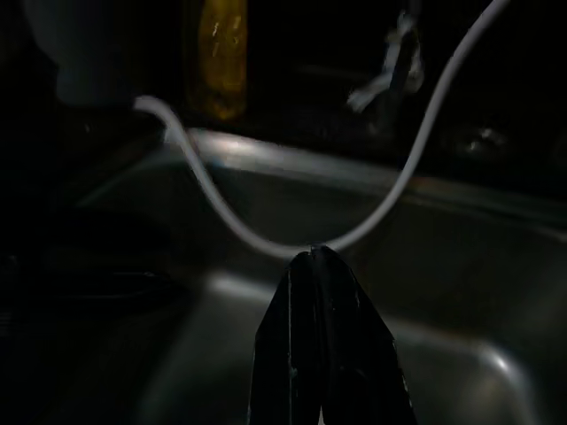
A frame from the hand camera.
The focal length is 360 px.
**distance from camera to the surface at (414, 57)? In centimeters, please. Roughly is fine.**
33 centimeters

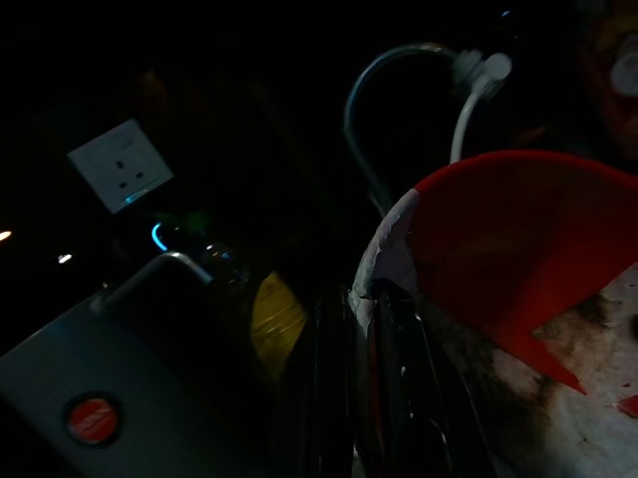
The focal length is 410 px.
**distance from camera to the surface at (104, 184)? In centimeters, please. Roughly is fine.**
44 centimeters

